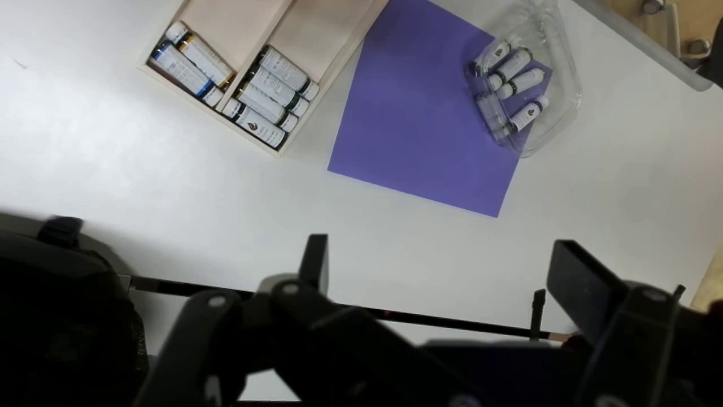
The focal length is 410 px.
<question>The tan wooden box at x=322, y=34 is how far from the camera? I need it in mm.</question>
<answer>515 millimetres</answer>
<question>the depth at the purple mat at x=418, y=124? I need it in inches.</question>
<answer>23.8 inches</answer>
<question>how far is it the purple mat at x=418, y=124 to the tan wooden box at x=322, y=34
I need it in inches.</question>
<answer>7.2 inches</answer>
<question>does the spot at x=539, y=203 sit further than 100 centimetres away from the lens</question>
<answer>Nope</answer>
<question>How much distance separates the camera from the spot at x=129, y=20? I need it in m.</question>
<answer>0.432 metres</answer>
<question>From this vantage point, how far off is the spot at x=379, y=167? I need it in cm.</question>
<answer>59.7 centimetres</answer>
